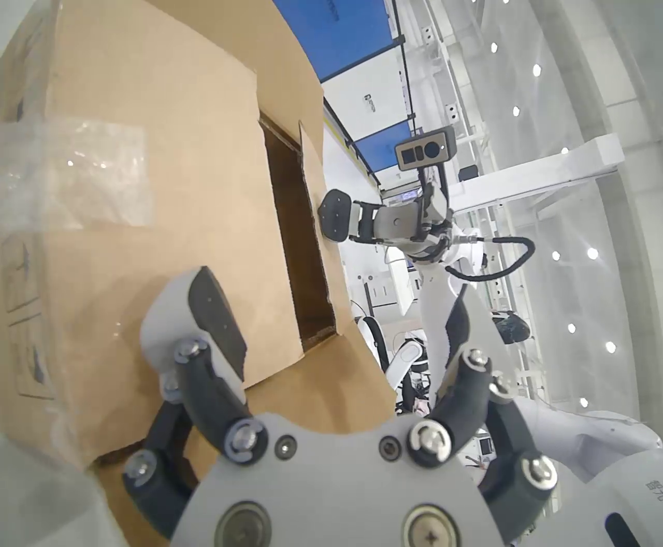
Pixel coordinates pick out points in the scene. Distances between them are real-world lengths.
From the spot at pixel 588,365 to the spot at pixel 519,221 it is 3.63 m.
In this photo, of the spot at pixel 588,365 and the spot at pixel 388,88, the more distant one is the spot at pixel 588,365.
Straight-line distance, the spot at pixel 120,518 to the spot at pixel 466,153: 7.11 m.
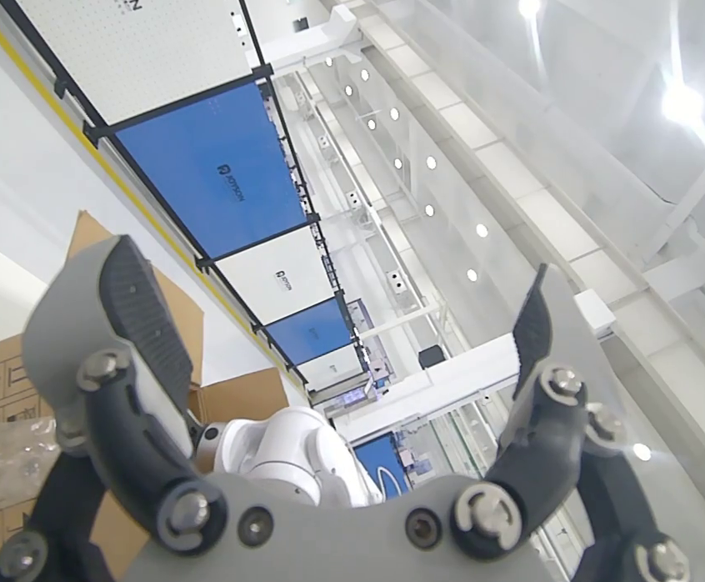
From the spot at pixel 279,153 to the spot at pixel 222,338 it is 1.70 m.
In this photo, of the spot at pixel 222,338 and the spot at pixel 273,142, the more distant one is the spot at pixel 222,338.
Straight-line distance, the spot at pixel 273,142 to the spot at pixel 34,223: 1.65 m.
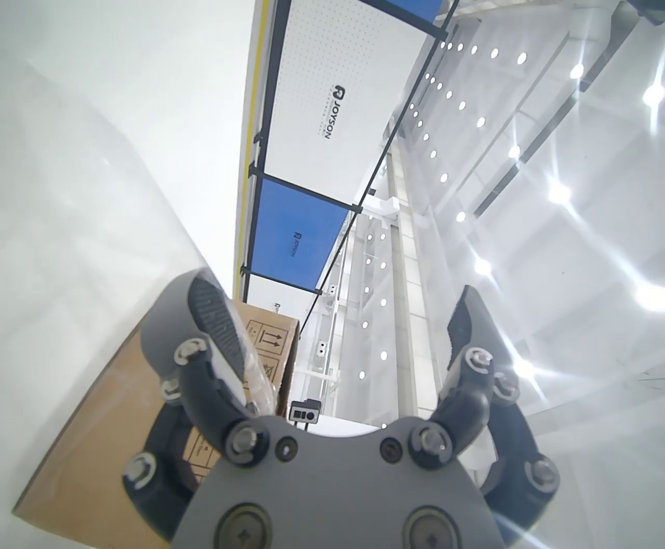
From the spot at pixel 327,215 to the spot at pixel 566,380 it is 5.07 m.
In this photo, of the spot at pixel 123,441 and the spot at pixel 557,339, the more distant one is the spot at pixel 557,339.
Straight-line distance, the spot at pixel 248,327 to the spot at pixel 557,339: 5.98 m.
